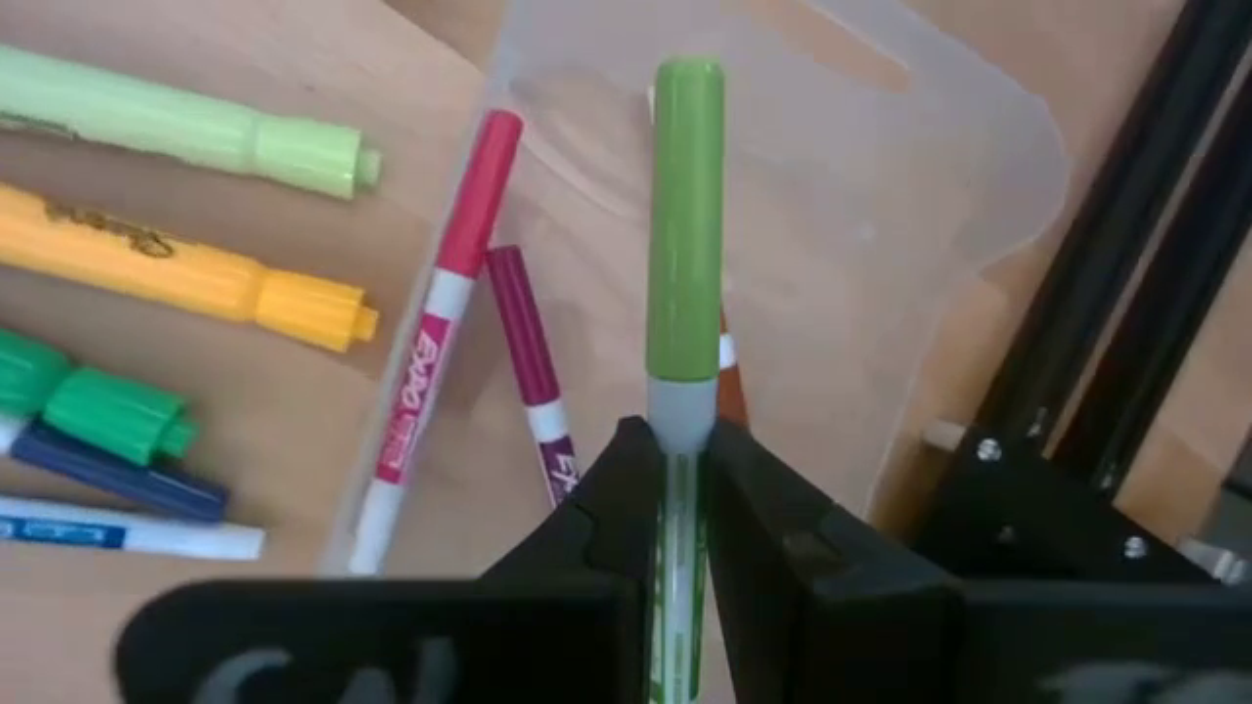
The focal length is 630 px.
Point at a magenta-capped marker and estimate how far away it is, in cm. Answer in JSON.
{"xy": [511, 282], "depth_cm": 18.2}
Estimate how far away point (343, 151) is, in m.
0.159
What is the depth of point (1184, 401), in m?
0.308
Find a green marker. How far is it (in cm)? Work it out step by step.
Position in the image: (75, 100)
Opposite edges: (178, 160), (193, 95)
Span in the image = √((193 − 178)² + (160 − 95)²) = 67 px
Physical span ≈ 1.6 cm
Depth = focal length × physical span ÷ span in the image = 630 × 1.6 ÷ 67 = 15.0 cm
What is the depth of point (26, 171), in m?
0.150
